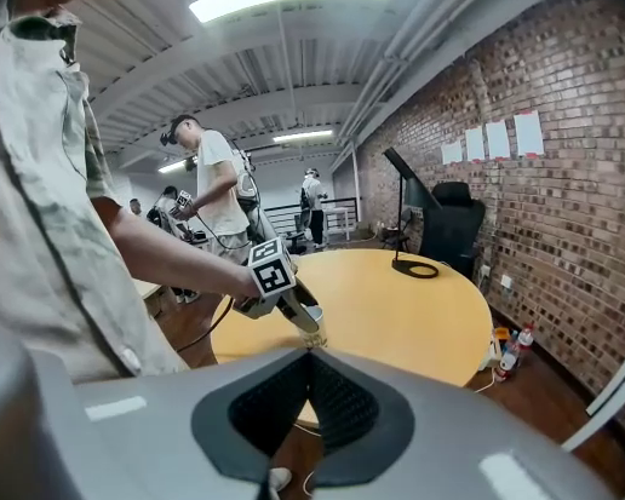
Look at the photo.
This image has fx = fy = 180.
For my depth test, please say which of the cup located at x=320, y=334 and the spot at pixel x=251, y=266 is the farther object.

The cup located at x=320, y=334

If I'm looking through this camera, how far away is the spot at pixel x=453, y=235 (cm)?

Roughly 120.5 cm

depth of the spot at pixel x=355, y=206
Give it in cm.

Roughly 507.0 cm

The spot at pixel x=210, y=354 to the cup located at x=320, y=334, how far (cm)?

Roughly 152.0 cm

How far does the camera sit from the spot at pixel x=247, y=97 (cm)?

Roughly 248.3 cm

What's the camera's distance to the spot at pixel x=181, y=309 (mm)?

Roughly 2123 mm

